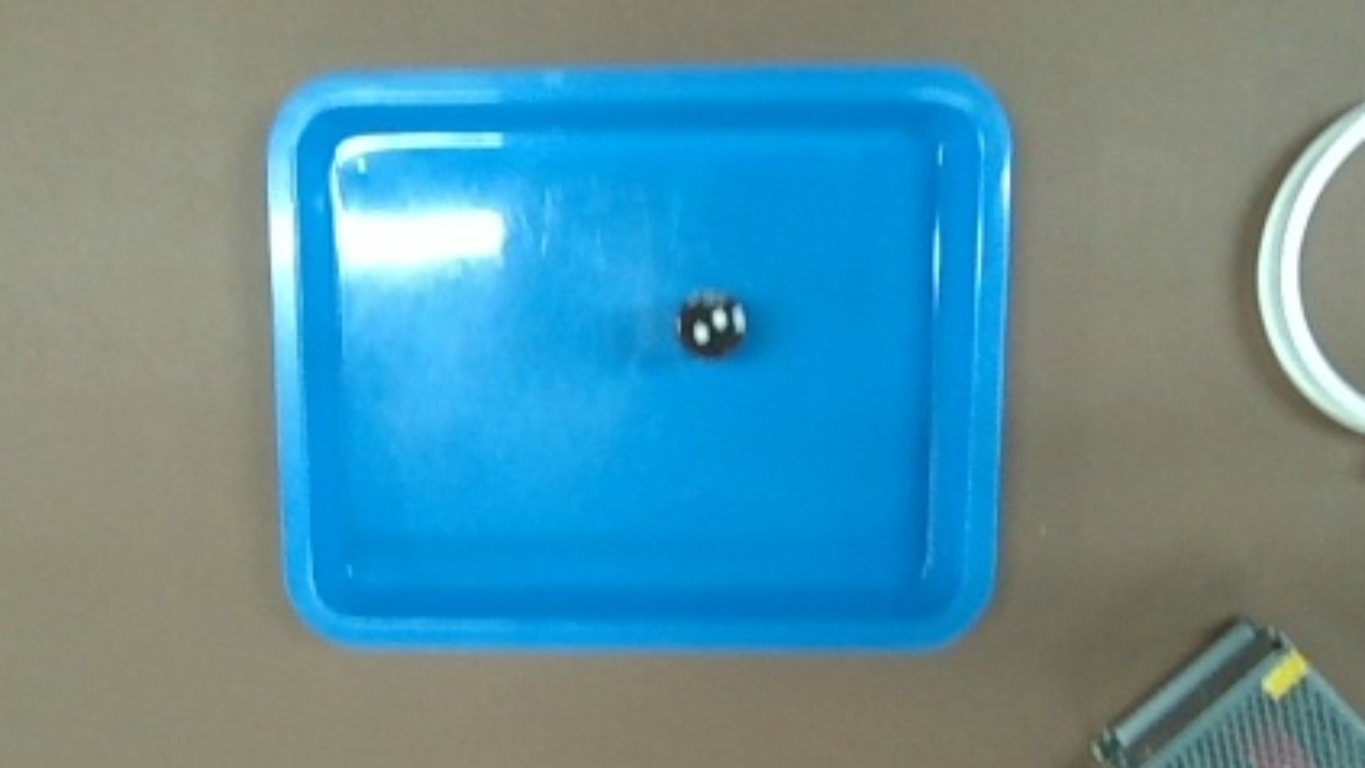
Would the blue tray located at 317,363 be too wide for fingers opened to 0.2 metres? Write 1 for yes and 0 for no. Answer: 1
Horizontally, relative to the blue tray located at 317,363, is the capacitor left or right in the picture? Answer: right
